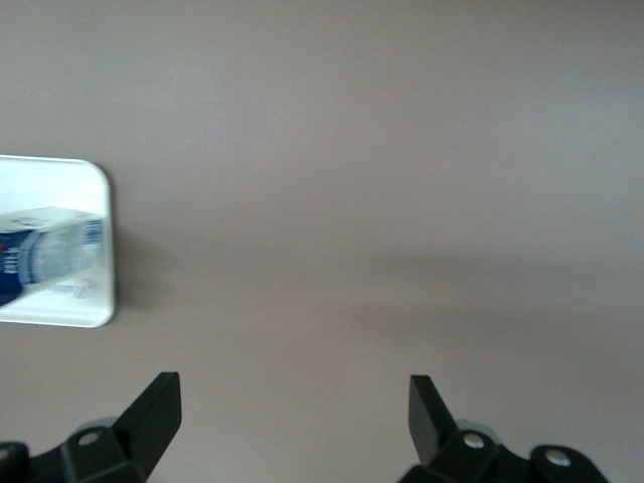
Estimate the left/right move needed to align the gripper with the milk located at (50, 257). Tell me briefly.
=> Best guess: 283 millimetres left.
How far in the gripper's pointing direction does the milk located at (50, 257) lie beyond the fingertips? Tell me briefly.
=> Close to 259 millimetres.
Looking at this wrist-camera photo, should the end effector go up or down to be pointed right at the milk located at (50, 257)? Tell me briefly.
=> Up from the camera's view.
